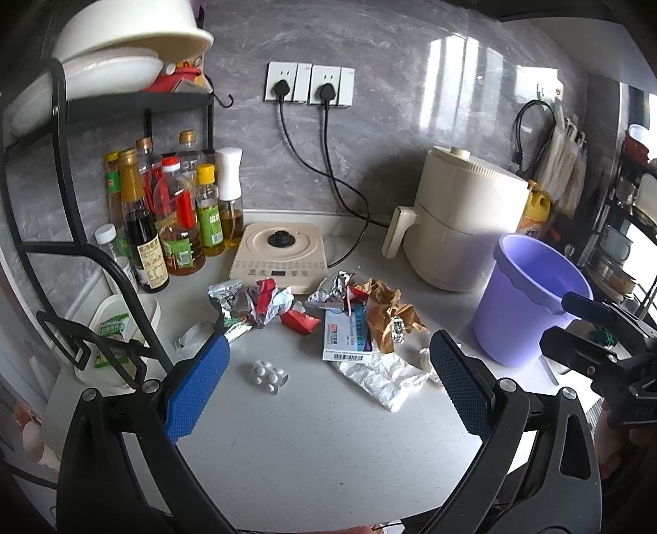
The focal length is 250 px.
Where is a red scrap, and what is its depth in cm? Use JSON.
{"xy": [300, 321], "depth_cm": 34.2}
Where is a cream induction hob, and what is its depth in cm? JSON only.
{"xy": [281, 257], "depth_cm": 46.4}
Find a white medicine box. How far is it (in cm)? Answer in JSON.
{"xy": [347, 339], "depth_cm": 32.0}
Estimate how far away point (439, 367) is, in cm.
9.6
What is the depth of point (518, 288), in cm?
25.4
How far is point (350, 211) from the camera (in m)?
0.586
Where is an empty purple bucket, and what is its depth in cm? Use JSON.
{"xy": [530, 296], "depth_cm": 23.8}
